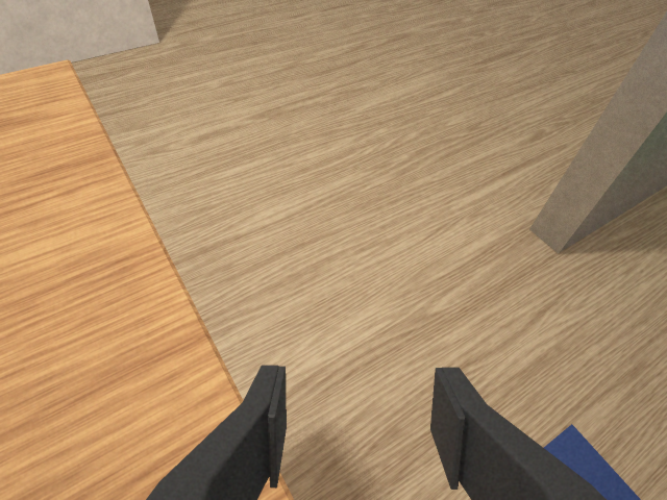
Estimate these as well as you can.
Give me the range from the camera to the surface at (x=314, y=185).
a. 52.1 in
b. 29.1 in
a. 52.1 in
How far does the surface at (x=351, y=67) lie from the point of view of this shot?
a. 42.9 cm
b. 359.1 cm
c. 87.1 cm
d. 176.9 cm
d. 176.9 cm
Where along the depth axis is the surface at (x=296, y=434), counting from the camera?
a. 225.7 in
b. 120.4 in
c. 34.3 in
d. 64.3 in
c. 34.3 in
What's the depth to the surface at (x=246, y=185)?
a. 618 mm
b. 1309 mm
b. 1309 mm
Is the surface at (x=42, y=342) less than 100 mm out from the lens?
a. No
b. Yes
a. No
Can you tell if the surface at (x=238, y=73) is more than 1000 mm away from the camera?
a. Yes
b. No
a. Yes
